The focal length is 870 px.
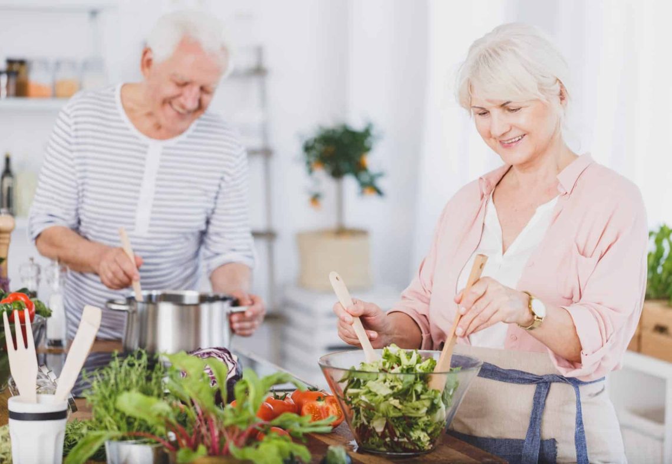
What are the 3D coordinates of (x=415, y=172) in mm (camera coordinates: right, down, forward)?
(441, -331, 4820)

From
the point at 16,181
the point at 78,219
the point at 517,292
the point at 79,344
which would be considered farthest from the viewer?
the point at 16,181

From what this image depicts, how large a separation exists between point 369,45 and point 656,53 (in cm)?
198

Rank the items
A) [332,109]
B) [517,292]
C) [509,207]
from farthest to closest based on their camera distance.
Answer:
[332,109] → [509,207] → [517,292]

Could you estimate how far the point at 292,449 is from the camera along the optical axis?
1.17 m

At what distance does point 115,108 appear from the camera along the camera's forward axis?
265cm

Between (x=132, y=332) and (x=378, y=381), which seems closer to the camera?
(x=378, y=381)

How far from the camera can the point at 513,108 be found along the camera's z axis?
1.78m

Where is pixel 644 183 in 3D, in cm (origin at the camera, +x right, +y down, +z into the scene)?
(109, -17, 306)

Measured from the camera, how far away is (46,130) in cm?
427

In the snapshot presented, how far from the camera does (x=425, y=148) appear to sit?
4332mm

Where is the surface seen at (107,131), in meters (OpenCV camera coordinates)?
(-0.69, -0.30, 2.63)

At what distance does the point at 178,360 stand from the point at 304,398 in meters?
0.40

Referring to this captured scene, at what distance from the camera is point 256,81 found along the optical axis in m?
4.64

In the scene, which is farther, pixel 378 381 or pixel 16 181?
pixel 16 181

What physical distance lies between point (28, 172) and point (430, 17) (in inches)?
82.7

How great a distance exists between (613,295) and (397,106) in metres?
3.26

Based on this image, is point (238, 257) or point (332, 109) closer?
point (238, 257)

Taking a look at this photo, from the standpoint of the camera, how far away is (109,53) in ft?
14.0

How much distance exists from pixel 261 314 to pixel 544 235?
2.95 feet

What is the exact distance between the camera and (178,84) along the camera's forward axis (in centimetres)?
249

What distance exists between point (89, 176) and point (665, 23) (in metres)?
1.97

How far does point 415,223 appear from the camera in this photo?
4.44 m
